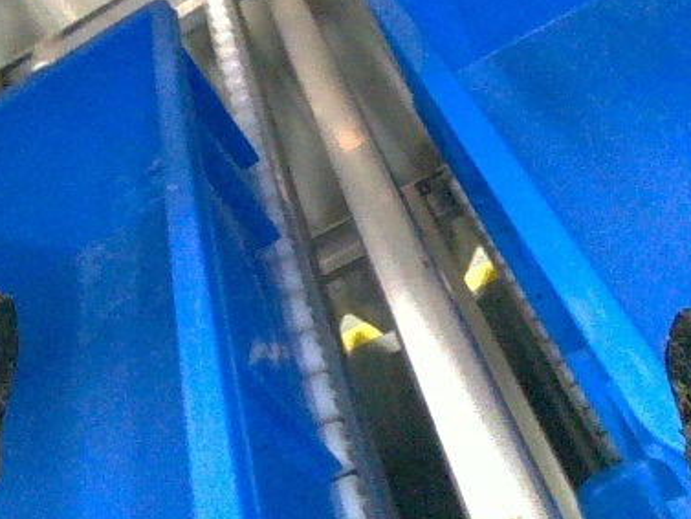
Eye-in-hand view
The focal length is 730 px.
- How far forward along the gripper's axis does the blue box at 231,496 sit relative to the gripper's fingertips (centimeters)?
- Roughly 9.5 centimeters.
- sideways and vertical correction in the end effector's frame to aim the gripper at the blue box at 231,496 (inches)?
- Left by 1.0 inches, down by 6.8 inches.
